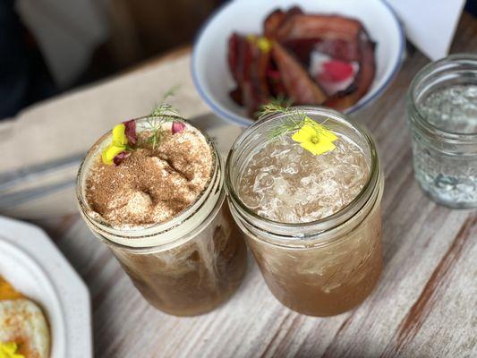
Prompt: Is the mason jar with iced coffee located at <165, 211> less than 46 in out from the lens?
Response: Yes

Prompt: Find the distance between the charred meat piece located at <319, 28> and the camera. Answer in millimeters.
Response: Looks like 748 mm.

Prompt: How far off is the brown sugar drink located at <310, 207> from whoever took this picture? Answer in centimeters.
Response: The brown sugar drink located at <310, 207> sits about 53 cm away.

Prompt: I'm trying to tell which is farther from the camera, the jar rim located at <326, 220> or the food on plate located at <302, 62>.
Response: I'd go with the food on plate.

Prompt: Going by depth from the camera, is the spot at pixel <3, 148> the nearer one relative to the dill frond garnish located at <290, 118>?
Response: No

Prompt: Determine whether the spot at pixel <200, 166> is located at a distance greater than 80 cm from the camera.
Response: No

